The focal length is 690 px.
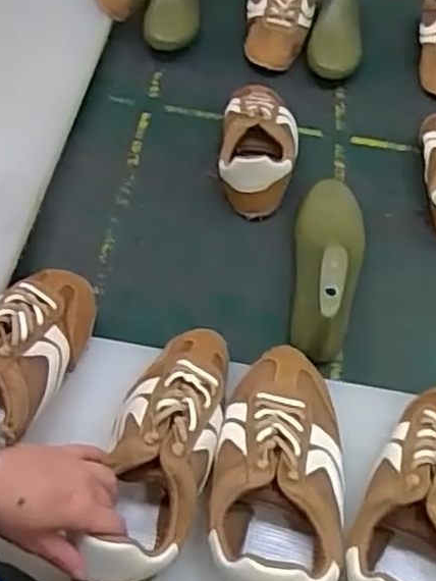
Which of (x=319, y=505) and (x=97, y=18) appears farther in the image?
(x=97, y=18)

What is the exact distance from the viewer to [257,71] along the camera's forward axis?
3.345ft

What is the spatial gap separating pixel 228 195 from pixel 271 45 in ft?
1.011

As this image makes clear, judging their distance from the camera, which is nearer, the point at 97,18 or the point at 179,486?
the point at 179,486

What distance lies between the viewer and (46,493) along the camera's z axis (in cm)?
46.2

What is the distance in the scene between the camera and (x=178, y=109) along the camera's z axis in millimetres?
957

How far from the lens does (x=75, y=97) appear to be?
932 millimetres

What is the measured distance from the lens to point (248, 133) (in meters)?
0.859

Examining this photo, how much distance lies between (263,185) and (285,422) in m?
0.323

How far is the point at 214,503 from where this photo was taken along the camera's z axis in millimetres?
536

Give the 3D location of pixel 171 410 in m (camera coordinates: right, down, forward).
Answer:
(-0.038, 0.097, 0.561)

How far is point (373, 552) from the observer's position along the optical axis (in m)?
0.573

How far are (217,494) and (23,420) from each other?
6.56 inches

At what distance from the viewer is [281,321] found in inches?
29.11

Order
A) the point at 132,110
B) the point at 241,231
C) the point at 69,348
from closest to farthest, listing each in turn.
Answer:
the point at 69,348
the point at 241,231
the point at 132,110

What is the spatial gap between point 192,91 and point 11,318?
51.1 cm

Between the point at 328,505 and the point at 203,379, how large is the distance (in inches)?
5.64

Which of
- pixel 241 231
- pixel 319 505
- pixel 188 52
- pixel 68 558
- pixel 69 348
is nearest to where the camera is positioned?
pixel 68 558

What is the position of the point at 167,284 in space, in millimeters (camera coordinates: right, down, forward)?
(-57, -6, 779)

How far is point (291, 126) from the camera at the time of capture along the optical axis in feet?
2.952

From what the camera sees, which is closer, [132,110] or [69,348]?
[69,348]

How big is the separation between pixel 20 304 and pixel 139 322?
0.163 meters

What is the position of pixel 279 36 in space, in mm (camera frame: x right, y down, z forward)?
(92, -380, 1029)
